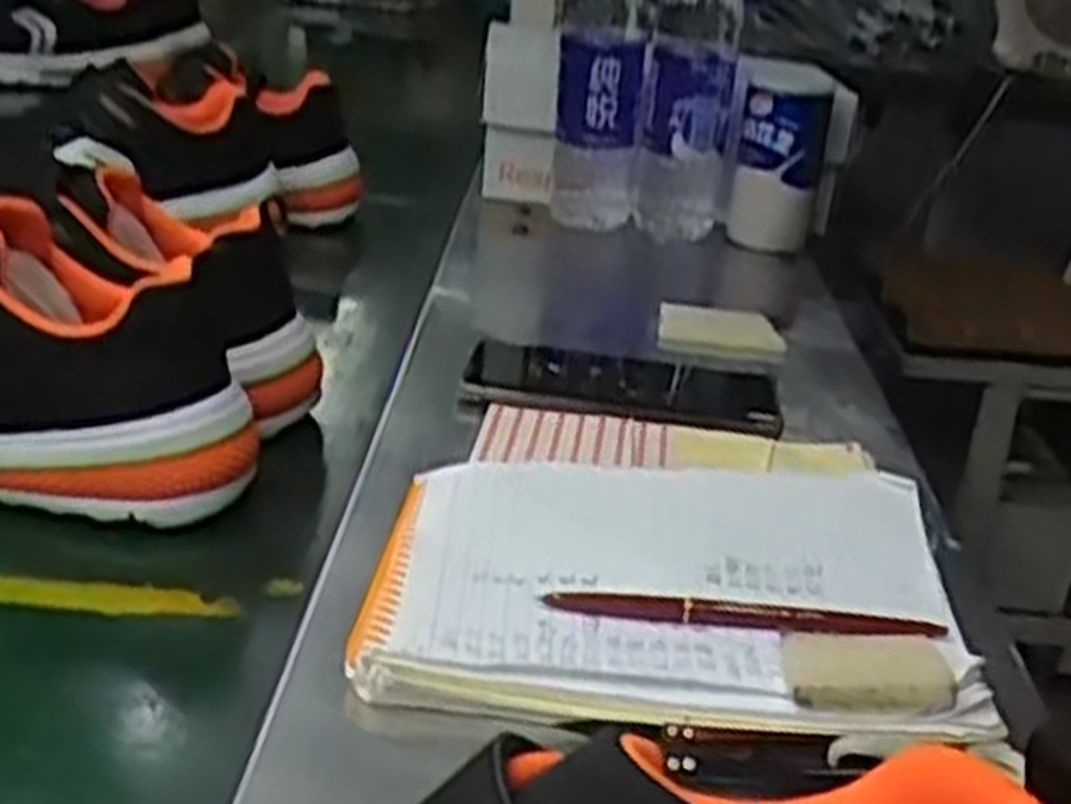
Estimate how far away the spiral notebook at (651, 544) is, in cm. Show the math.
Edges: (345, 642), (979, 659)
Real size: about 22.6 cm
Size in the image = sqrt((979 - 345)^2 + (659 - 642)^2) = 634 px
Focal length: about 1350 px
Distance from the camera = focal length * real size / size in the image = 1350 * 22.6 / 634 = 48.1 cm
